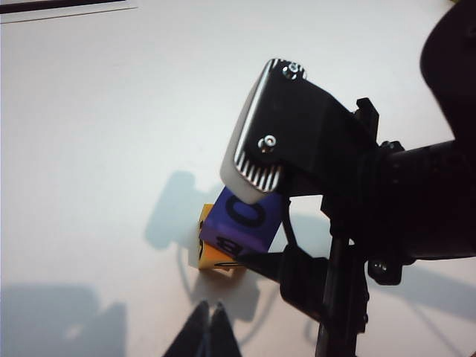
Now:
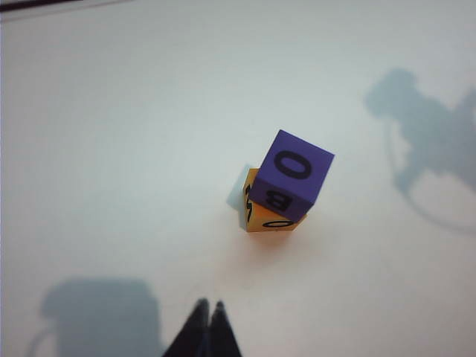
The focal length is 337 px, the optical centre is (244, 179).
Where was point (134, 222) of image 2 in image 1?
[72, 266]
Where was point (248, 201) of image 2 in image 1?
[199, 241]
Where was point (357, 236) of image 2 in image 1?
hidden
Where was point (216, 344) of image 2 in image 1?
on the gripper
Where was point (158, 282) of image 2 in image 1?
[99, 333]
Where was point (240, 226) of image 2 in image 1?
[190, 265]
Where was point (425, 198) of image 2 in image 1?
hidden
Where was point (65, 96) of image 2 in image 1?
out of view
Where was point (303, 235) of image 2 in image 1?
hidden
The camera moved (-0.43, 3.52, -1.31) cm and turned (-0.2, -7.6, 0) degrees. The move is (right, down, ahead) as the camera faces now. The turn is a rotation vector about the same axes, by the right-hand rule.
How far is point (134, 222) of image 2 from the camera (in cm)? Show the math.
Match in image 1: (72, 266)
Lens distortion: small
Without the rotation = (72, 266) rotated by (0.2, 7.6, 0) degrees = (125, 260)
Disparity in y = 260 - 222 = 38 px
Pixels from centre = 260 - 179 = 81 px
Depth = (focal length · move down - pixels from centre · move ahead) / disparity = (337 · 3.52 - 81 · (-1.31)) / 38 = (1186.24 - (-106.11)) / 38 = 1292.35 / 38 = 34.0 cm
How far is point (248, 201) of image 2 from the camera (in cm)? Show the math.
Match in image 1: (199, 241)
Lens distortion: small
Without the rotation = (199, 241) rotated by (0.2, 7.6, 0) degrees = (244, 239)
Disparity in y = 239 - 201 = 38 px
Pixels from centre = 239 - 179 = 60 px
Depth = (focal length · move down - pixels from centre · move ahead) / disparity = (337 · 3.52 - 60 · (-1.31)) / 38 = (1186.24 - (-78.6)) / 38 = 1264.84 / 38 = 33.3 cm
